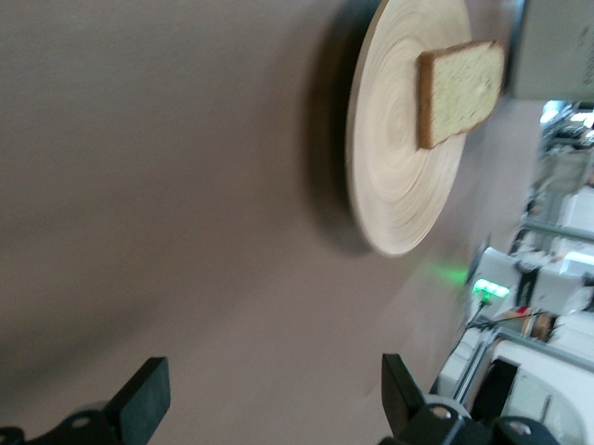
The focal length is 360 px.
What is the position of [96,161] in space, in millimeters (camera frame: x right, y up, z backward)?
(-106, 34, -186)

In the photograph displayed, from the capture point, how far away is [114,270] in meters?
0.21

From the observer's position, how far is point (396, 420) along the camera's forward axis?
0.406 ft

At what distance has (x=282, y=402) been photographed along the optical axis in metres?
0.38

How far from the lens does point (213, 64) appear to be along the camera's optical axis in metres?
0.23

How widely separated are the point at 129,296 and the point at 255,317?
0.12m

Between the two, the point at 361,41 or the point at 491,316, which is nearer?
the point at 361,41

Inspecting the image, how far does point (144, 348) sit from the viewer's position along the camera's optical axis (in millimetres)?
233

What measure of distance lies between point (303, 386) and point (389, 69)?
0.35 metres

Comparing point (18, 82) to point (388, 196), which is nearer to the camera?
point (18, 82)

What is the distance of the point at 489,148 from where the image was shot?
82.2 cm

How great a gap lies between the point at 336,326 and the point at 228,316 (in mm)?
185

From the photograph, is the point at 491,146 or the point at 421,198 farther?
the point at 491,146

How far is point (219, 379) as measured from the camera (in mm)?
296

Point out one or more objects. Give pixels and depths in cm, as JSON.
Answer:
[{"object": "plate", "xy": [395, 175], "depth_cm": 41.6}]

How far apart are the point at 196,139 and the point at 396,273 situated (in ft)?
1.33

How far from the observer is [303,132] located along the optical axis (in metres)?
0.31

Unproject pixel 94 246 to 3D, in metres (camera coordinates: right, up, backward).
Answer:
(-0.112, -0.011, -0.194)
